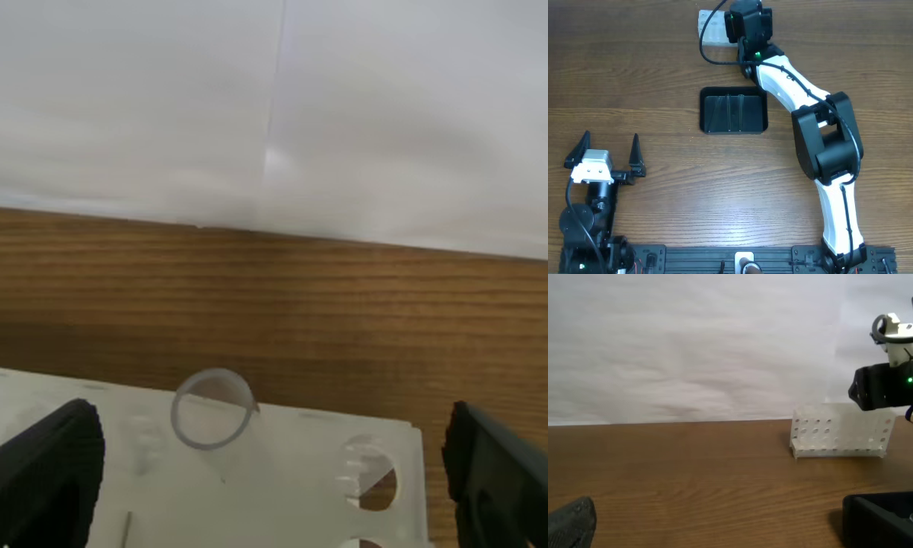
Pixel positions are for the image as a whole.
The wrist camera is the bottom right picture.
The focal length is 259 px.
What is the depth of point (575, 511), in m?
0.085
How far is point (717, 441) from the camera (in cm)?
57.7
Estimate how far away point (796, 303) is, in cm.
55.9
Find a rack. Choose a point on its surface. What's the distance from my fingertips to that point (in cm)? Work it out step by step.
Where the fingertips would meet: pixel (719, 513), depth: about 9.6 cm
Rack: pixel (840, 436), depth: about 48.5 cm
Forward = object depth - fingertip depth = 48.5 - 9.6 = 38.9 cm
Right of the fingertips: about 22.9 cm
Down from the fingertips: about -0.1 cm
Distance = sqrt(forward^2 + right^2 + down^2) = sqrt(38.9^2 + 22.9^2 + (-0.1)^2) = 45.1 cm
